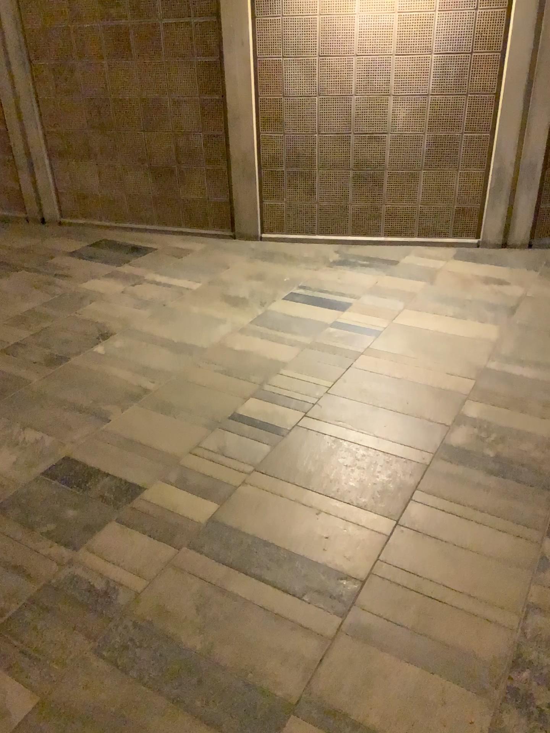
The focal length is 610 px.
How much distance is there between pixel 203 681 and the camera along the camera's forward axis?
165 centimetres

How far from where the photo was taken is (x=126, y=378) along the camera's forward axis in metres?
3.11

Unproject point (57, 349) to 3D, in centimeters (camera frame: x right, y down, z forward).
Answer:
(-121, -5, 340)

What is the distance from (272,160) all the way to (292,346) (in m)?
1.94

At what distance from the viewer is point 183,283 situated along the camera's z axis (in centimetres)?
419

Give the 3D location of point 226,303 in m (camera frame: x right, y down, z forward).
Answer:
(-0.30, -0.35, 3.88)

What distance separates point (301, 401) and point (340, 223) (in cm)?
233

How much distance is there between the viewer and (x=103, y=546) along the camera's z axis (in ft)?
6.86

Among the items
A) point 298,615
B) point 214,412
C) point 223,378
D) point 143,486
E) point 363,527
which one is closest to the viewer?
point 298,615

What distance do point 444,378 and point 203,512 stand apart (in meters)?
1.40

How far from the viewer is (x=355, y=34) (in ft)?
13.5

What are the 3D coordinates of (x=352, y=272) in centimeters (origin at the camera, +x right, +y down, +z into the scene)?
(55, -61, 428)

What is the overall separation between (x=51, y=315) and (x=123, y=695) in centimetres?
267

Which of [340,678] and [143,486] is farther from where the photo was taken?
[143,486]

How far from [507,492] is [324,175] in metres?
3.06

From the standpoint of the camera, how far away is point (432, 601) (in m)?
1.85

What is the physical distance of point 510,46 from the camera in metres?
3.95

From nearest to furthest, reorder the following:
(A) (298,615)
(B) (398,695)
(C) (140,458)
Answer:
(B) (398,695), (A) (298,615), (C) (140,458)

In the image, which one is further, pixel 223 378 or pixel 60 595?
pixel 223 378

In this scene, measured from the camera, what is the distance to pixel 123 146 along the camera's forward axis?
4.92 metres

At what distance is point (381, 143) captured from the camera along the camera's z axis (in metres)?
4.41

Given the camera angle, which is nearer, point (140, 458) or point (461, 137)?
point (140, 458)

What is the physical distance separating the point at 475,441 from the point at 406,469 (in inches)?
14.2
